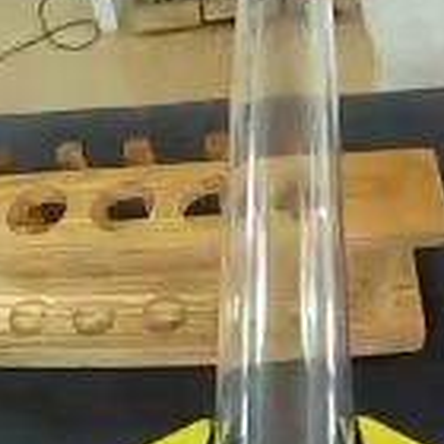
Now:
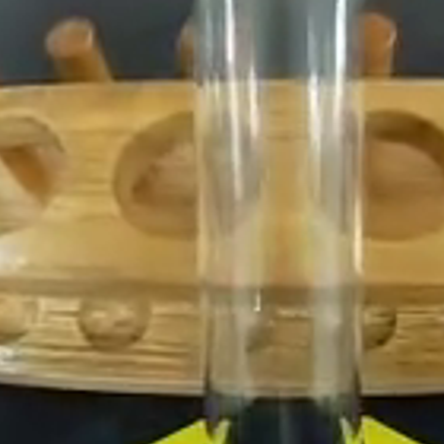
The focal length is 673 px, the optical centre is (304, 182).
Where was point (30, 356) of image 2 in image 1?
[43, 343]
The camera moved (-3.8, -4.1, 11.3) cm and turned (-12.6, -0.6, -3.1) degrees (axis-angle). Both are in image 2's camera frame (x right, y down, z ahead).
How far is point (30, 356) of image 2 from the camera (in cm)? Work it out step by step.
In image 1: (43, 343)
Lens distortion: too large to triangulate
Depth by eye ~ 15.5 cm
